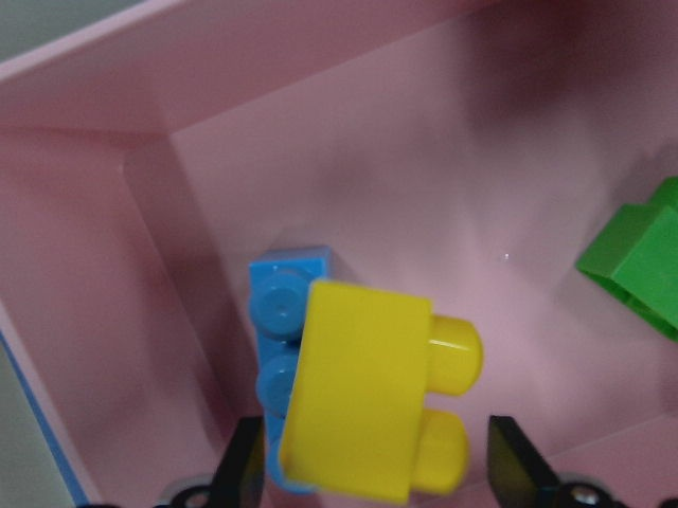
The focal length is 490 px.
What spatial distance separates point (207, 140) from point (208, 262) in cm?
5.8

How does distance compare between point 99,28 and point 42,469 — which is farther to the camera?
point 42,469

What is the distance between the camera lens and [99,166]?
214mm

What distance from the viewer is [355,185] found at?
23.4 cm

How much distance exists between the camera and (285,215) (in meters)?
0.24

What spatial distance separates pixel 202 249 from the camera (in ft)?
0.78

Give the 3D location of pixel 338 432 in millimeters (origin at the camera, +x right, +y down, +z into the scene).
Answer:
(-1, 51, 141)

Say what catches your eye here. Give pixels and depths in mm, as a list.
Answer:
- blue block (279, 307): 185 mm
- yellow block (366, 406): 142 mm

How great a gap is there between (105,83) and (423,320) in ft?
0.39

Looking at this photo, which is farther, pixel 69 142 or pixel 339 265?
pixel 339 265

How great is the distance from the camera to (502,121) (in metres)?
0.23

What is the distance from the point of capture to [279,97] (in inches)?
8.97

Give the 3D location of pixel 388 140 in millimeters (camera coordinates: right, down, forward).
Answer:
(22, -54, 231)

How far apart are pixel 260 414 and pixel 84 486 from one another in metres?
0.11

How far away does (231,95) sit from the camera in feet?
0.68

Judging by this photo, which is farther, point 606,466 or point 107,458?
point 606,466

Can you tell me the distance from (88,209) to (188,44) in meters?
0.09

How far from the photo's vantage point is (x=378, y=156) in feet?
0.76
